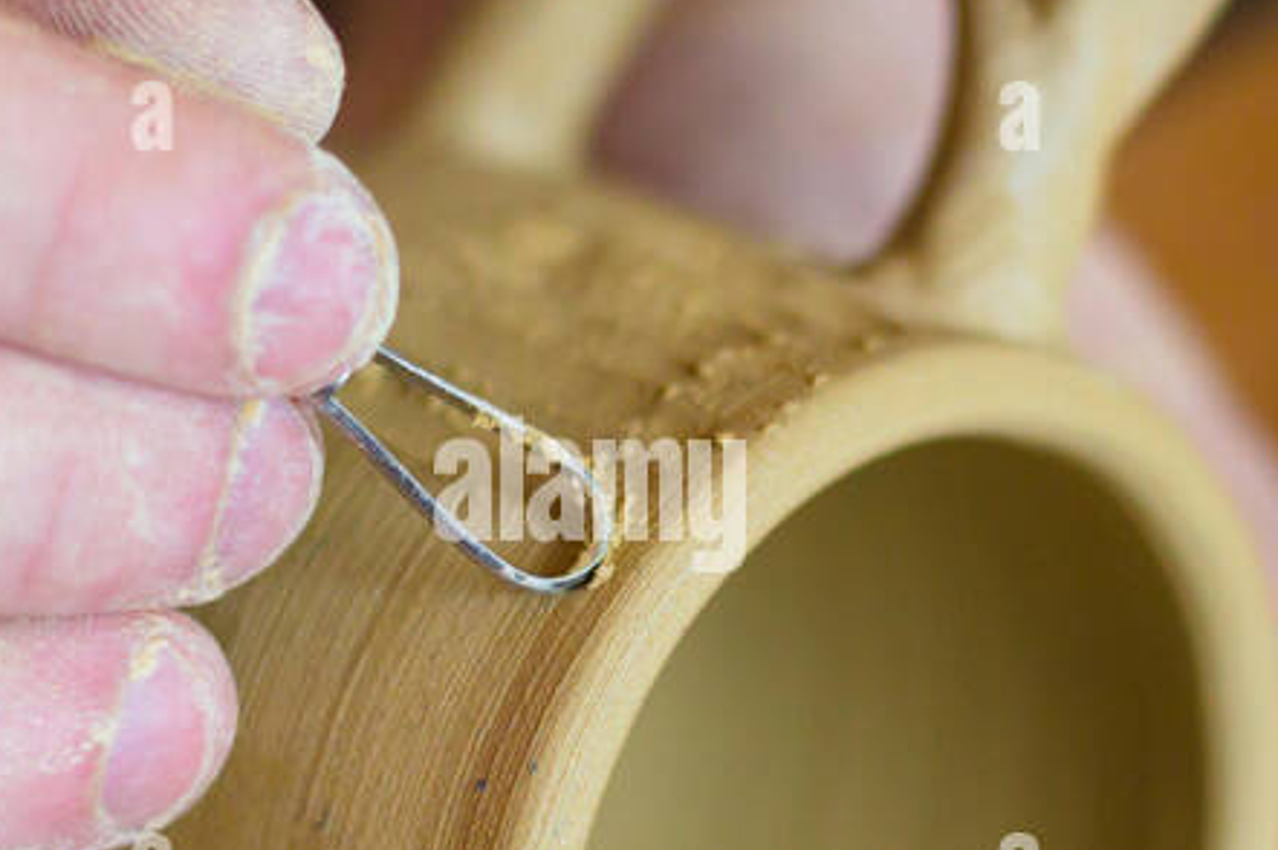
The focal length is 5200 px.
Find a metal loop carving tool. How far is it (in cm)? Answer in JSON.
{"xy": [440, 507], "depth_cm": 37.2}
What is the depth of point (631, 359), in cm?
37.8
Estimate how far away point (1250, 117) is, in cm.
58.3
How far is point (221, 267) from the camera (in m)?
0.339
